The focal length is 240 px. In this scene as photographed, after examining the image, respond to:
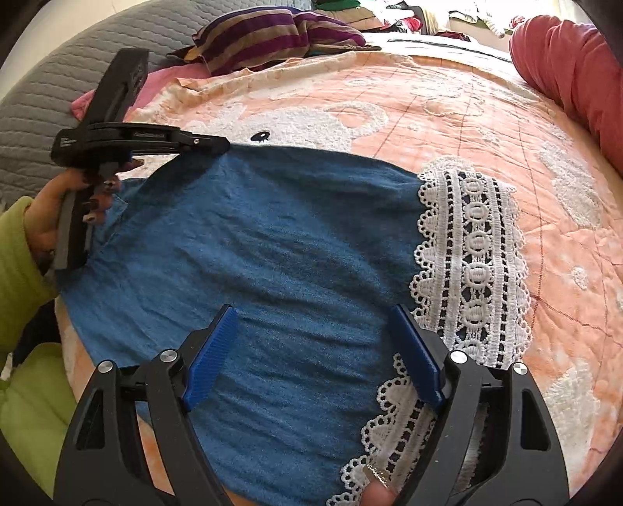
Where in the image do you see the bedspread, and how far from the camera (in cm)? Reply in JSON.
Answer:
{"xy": [486, 128], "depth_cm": 20.4}

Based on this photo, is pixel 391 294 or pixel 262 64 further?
pixel 262 64

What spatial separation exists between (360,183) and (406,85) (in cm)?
31.1

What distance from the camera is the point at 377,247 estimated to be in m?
0.127

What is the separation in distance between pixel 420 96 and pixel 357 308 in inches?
13.21

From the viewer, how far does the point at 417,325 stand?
8.9 centimetres

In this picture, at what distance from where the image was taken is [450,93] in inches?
10.82

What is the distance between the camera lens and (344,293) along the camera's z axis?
117 millimetres

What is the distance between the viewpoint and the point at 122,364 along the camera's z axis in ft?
0.335

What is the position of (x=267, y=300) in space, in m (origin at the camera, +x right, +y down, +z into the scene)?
(-0.023, 0.027, 0.123)

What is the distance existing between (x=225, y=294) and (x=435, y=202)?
134 mm

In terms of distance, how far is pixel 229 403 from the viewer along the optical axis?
0.296ft

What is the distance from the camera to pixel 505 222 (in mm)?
100

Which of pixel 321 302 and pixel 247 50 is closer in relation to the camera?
pixel 321 302

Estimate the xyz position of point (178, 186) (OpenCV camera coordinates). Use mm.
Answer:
(-134, -63, 210)

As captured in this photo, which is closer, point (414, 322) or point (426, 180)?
point (414, 322)

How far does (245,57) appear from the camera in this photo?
0.531 meters

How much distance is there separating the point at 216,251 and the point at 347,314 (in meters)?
0.093
